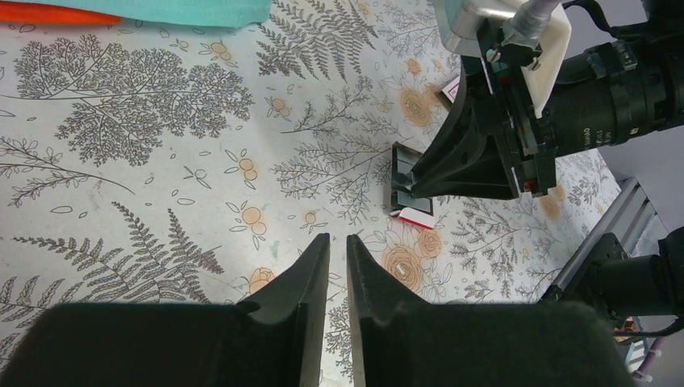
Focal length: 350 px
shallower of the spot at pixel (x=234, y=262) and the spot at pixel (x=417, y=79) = The spot at pixel (x=234, y=262).
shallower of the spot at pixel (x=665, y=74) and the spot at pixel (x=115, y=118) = The spot at pixel (x=665, y=74).
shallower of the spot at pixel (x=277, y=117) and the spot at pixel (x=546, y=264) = The spot at pixel (x=277, y=117).
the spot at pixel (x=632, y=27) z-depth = 18.6 centimeters.
